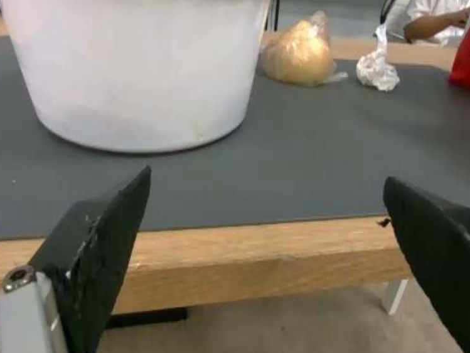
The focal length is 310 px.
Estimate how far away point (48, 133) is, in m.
0.23
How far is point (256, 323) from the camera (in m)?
1.16
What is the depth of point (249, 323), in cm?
116.0
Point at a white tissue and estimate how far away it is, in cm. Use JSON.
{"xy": [373, 73], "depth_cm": 42.6}
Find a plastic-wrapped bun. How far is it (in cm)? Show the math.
Position in the image: (298, 57)
Endpoints: (262, 66), (329, 45)
Size in the image = √((329 − 262)² + (66 − 45)²) = 70 px
Real size ≈ 9.1 cm
Distance = focal length × real size ÷ size in the image = 310 × 9.1 ÷ 70 = 40.3 cm
